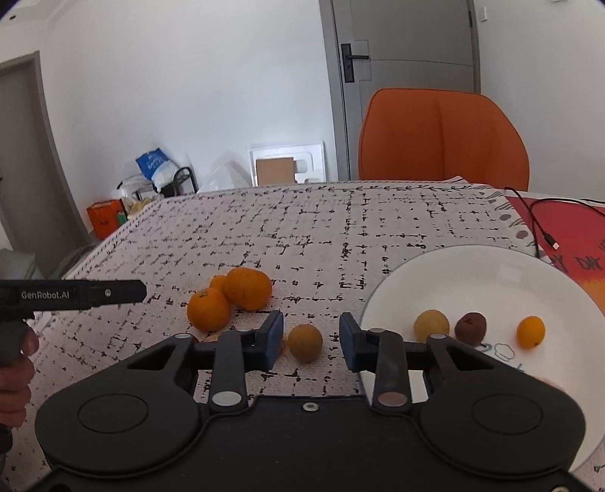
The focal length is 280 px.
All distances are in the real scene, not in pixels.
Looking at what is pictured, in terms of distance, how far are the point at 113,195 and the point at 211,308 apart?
2523 mm

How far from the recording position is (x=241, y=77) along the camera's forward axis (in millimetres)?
1430

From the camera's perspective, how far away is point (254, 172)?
5.647ft

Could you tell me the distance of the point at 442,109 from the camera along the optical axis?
62.3 cm

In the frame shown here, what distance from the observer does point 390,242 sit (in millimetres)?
307

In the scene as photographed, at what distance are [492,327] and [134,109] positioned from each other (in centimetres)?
229.2

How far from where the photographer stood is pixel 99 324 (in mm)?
241

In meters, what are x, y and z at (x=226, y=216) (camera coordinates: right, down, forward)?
(-0.128, -0.051, 0.416)

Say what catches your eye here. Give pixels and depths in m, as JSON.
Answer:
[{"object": "small orange fruit", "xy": [530, 331], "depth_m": 0.153}, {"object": "orange chair", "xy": [442, 136], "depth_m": 0.641}, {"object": "white round plate", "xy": [473, 280], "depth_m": 0.211}, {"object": "yellow fruit", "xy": [431, 324], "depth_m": 0.179}, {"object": "small dull-yellow round fruit", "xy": [304, 341], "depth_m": 0.190}, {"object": "brown fruit", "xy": [470, 327], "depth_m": 0.170}]

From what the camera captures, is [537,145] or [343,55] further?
[343,55]

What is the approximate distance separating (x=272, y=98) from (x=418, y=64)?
2.841ft

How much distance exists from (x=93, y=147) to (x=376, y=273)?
262.3 cm

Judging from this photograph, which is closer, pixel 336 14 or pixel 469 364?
pixel 469 364

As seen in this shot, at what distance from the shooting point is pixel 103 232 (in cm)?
207.0

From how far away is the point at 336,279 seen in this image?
0.268 m

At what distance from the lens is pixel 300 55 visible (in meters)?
1.316

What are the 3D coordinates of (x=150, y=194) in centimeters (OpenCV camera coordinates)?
(-119.0, -40.9, 183.0)

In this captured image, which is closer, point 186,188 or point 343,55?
point 343,55
